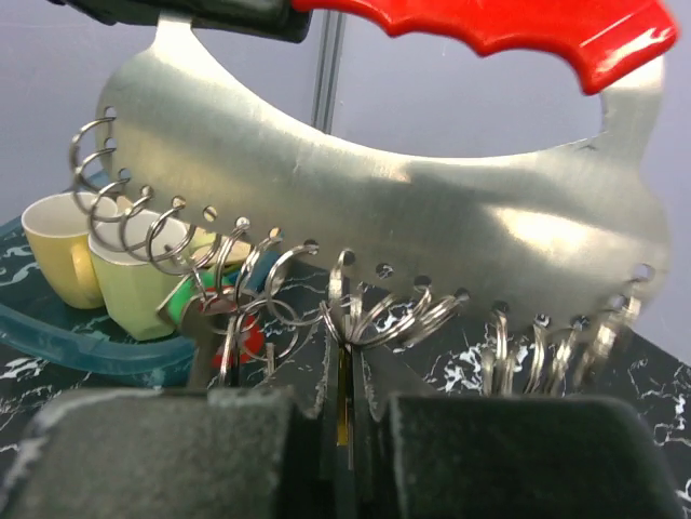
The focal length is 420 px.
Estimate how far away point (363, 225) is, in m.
0.109
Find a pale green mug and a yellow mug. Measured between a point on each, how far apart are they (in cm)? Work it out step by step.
Pale green mug: pixel (135, 287), depth ~ 36.6 cm
Yellow mug: pixel (56, 227), depth ~ 39.3 cm
Offset across the image ~ 10.4 cm
Depth offset = 39.3 - 36.6 = 2.7 cm
Straight-line distance = sqrt(offset across the image**2 + depth offset**2) = sqrt(10.4**2 + 2.7**2) = 10.7 cm
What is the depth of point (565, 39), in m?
0.090
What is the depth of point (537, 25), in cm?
9.0
